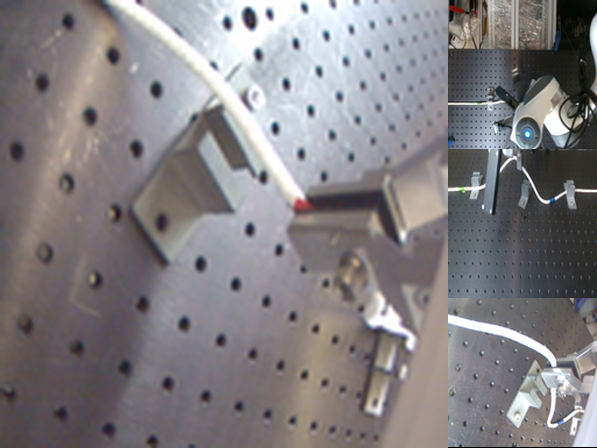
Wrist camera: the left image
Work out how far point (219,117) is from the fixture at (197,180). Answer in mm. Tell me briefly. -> approx 24 millimeters
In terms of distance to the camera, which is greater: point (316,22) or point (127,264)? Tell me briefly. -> That's point (316,22).
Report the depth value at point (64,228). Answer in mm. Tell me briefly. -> I'd say 147 millimeters.
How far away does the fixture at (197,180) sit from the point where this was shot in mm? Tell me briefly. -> Roughly 168 millimeters.
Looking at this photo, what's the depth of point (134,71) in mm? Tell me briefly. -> About 163 millimeters from the camera.
